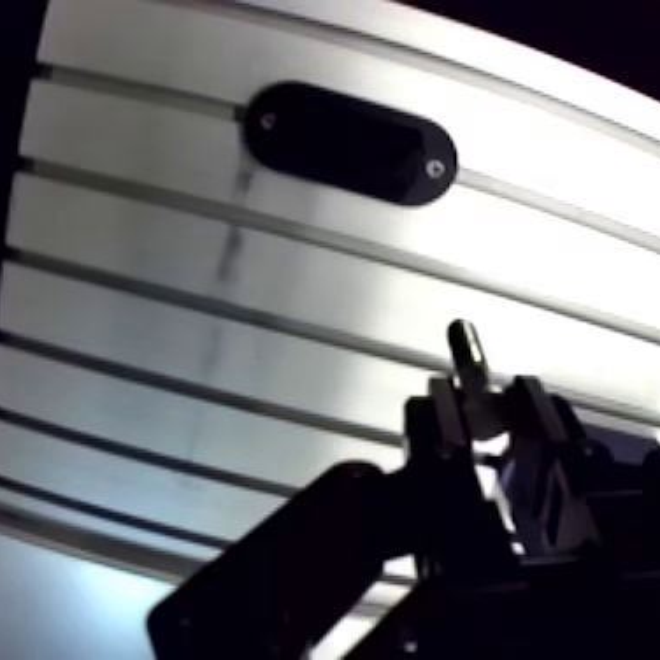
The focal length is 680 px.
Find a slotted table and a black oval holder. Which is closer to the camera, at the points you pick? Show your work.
Slotted table: at (645, 229), depth ~ 34.1 cm
Black oval holder: at (350, 146), depth ~ 30.9 cm
Compare the depths: 30.9 < 34.1
Answer: black oval holder
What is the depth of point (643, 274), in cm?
35.0
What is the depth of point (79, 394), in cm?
35.5
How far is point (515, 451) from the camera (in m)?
0.165
